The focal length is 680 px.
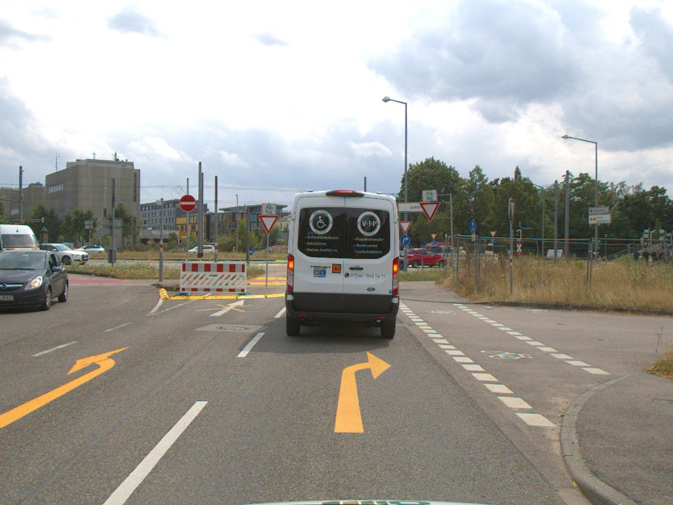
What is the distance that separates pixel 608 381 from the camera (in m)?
8.60

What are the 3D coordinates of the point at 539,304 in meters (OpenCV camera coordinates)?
(6.04, 1.47, 20.13)

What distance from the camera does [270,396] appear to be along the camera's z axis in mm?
7231

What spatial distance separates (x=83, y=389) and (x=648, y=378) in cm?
692

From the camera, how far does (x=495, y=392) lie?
7565 mm

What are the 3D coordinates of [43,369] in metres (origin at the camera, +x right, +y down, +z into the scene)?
(-3.79, 1.44, 8.80)

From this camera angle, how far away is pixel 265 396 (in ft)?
23.6

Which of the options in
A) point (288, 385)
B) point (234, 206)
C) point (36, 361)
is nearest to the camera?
point (288, 385)

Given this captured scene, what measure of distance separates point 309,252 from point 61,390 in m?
4.75

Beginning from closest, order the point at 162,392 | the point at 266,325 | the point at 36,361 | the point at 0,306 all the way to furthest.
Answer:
the point at 162,392
the point at 36,361
the point at 266,325
the point at 0,306

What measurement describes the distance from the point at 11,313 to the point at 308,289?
943 centimetres

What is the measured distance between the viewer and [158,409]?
6589 mm

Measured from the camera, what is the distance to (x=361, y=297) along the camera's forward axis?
36.6 ft

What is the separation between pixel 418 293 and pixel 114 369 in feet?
53.2

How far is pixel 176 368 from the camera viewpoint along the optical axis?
351 inches

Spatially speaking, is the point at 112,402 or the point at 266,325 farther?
the point at 266,325

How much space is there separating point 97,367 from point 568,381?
5.99m

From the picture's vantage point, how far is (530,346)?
466 inches

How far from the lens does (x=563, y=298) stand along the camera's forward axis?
2009 cm

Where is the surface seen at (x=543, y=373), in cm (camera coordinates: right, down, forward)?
(274, 153, 900)

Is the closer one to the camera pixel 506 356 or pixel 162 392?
pixel 162 392

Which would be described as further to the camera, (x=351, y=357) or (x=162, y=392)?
(x=351, y=357)

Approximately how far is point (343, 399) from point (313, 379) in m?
1.15
